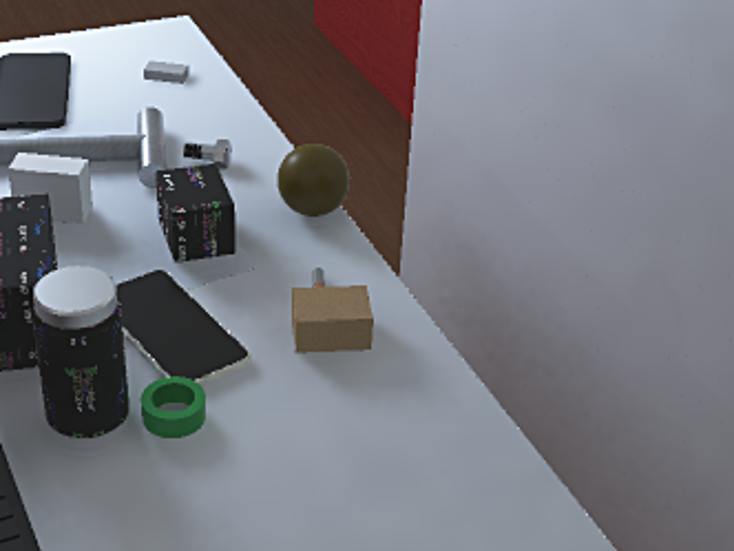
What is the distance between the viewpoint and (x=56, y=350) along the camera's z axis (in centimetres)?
85.3

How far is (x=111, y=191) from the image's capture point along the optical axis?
117.6cm

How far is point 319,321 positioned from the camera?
0.982 m

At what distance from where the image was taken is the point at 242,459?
89.9cm

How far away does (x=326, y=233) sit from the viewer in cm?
113.8

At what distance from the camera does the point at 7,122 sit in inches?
49.35

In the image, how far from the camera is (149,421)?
2.986 feet

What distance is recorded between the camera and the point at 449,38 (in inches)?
62.88

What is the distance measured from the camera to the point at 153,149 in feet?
3.904
